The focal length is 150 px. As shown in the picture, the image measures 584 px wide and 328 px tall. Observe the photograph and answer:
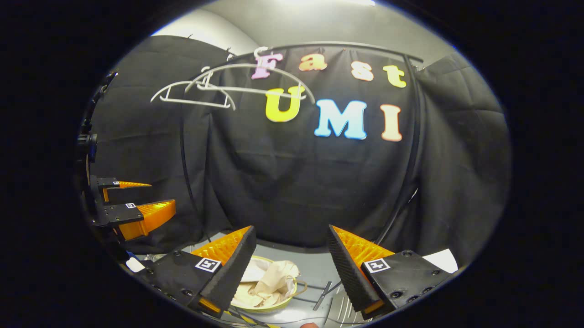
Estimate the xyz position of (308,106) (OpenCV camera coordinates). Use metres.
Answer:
(0.102, -0.476, 0.923)

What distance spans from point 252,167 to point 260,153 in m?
0.130

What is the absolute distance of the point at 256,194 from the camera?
3.506ft

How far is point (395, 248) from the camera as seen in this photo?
2.744ft

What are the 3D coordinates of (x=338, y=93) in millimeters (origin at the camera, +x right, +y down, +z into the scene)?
(315, -584, 861)

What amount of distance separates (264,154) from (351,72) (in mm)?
963

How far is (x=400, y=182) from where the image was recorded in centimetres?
84.6

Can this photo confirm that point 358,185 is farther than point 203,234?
No

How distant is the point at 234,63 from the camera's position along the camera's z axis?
3.077ft

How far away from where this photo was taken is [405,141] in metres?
0.793

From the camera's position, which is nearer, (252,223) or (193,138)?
(193,138)

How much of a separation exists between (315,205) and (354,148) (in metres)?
0.517

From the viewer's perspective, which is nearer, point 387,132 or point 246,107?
point 387,132

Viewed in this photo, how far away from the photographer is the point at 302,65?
0.880m

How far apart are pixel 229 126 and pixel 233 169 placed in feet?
1.256

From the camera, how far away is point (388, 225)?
0.290 m

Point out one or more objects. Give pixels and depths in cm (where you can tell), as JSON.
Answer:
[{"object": "black rail", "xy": [337, 43]}, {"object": "pale clothes", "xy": [269, 284]}, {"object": "grey floor", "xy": [315, 266], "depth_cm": 91.0}]

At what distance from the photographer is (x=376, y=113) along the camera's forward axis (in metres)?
0.819
